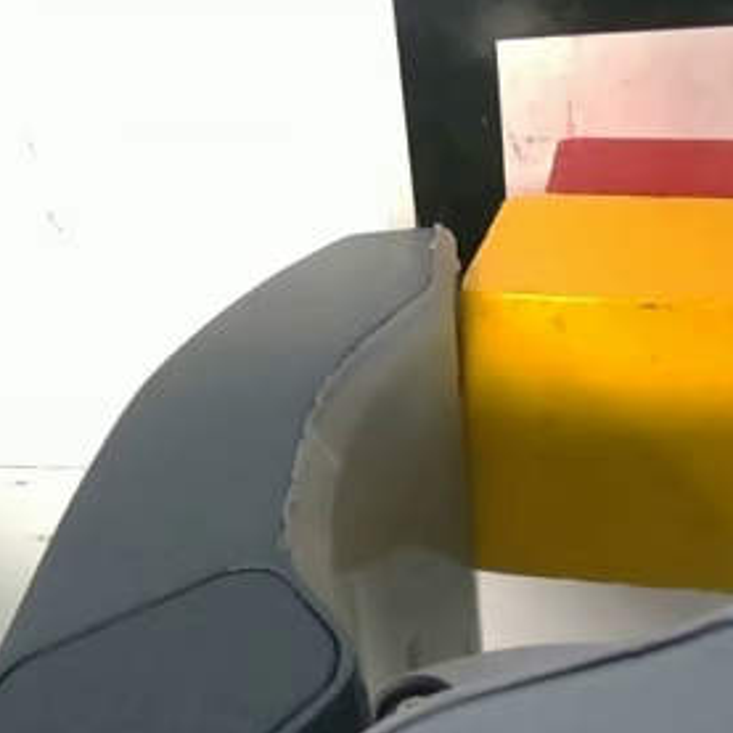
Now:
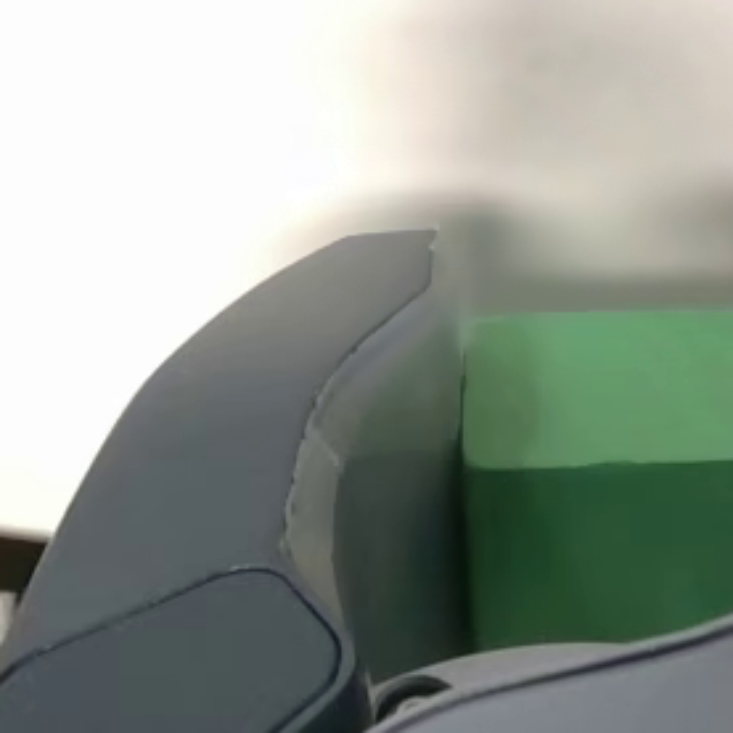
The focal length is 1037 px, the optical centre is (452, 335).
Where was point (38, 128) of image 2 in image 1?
out of view
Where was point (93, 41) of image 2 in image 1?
out of view
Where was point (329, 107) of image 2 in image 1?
out of view
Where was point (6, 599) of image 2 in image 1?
out of view
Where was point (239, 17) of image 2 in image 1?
out of view
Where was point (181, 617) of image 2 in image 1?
on the gripper
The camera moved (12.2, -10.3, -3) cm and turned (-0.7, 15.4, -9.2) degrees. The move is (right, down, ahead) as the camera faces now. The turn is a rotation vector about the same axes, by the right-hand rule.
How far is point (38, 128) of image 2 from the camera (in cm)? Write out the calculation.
Same point in image 1: out of view, so can't triangulate
Depth ≈ 17.5 cm
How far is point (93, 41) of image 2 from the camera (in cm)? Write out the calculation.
Same point in image 1: out of view, so can't triangulate
Depth ≈ 16.9 cm
